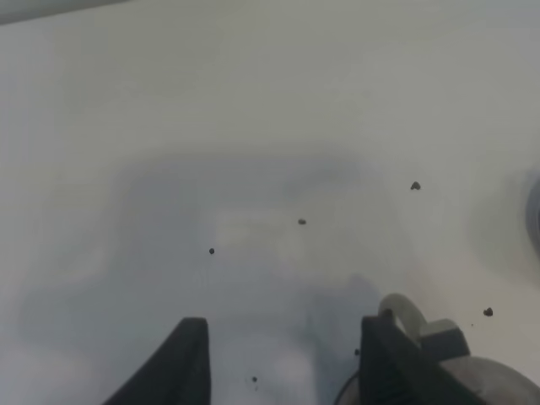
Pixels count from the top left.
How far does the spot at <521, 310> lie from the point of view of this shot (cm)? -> 31.2
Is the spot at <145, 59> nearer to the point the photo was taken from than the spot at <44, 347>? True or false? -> False.
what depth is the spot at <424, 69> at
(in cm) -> 37.7
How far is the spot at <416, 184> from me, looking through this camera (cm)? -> 34.3
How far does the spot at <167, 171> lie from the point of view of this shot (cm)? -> 34.6
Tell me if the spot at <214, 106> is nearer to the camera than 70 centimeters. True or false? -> True.
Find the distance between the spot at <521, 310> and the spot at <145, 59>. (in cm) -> 30.4
